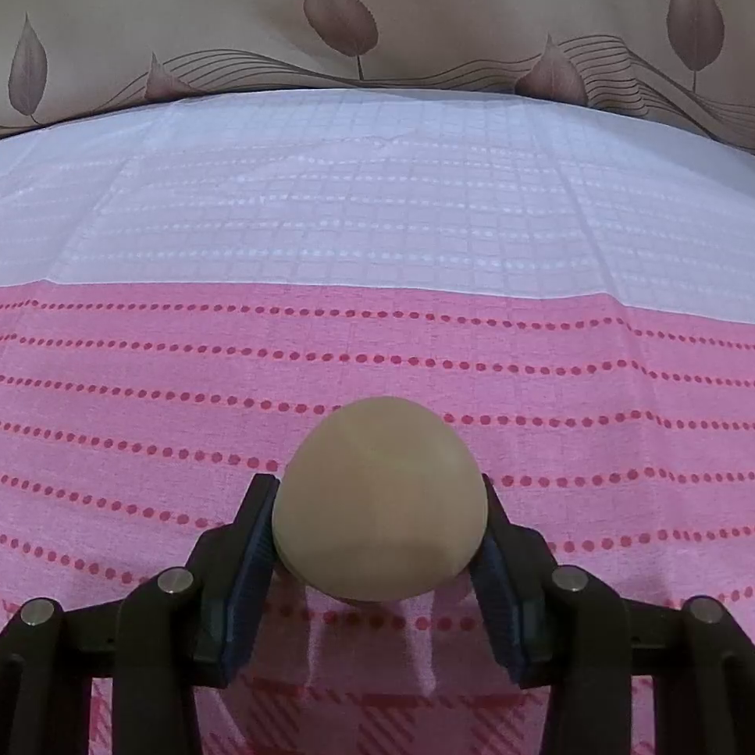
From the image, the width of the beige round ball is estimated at 4cm.
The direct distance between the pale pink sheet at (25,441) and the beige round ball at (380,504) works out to 12cm.
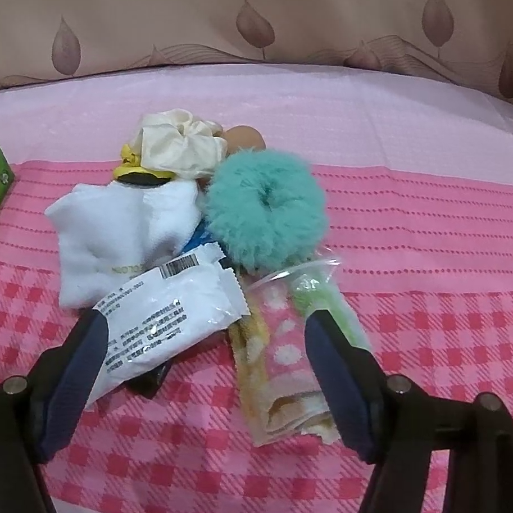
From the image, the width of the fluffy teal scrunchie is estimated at 7cm.
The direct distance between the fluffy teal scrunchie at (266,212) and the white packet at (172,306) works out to 7cm.
